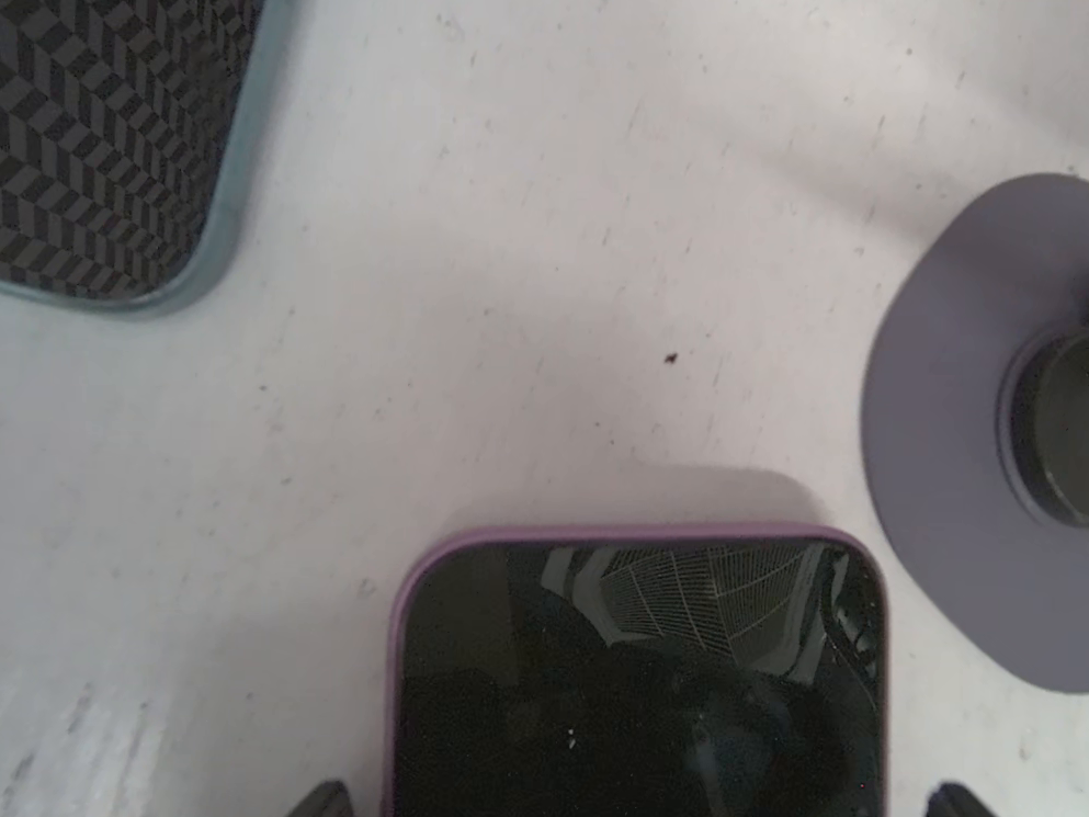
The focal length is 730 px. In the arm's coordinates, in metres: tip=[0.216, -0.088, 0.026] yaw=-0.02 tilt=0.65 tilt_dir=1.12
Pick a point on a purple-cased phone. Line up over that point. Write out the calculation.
Purple-cased phone: at (638, 768)
Going straight down, the gripper lands at: (587, 780)
Gap right in the picture ≈ 0.007 m
Gap up in the picture ≈ 0.000 m
Picture right, in the arm's axes = (cos(yaw), sin(yaw)) = (cos(-0.02), sin(-0.02)) = (1.000, -0.020)
Picture up, in the arm's axes = (-sin(yaw), cos(yaw)) = (0.020, 1.000)
Move = gap right * picture right + gap up * picture up = 0.007 * (1.000, -0.020) + 0.000 * (0.020, 1.000) = (0.007, 0.000) m
New position = tip + move = (0.216, -0.088) + (0.007, 0.000) = (0.223, -0.088) m
Distance to move = sqrt(0.007^2 + 0.000^2) = 0.007 m
Lined up before the move (within 0.02 m)? 0.007 < 0.02, so yes
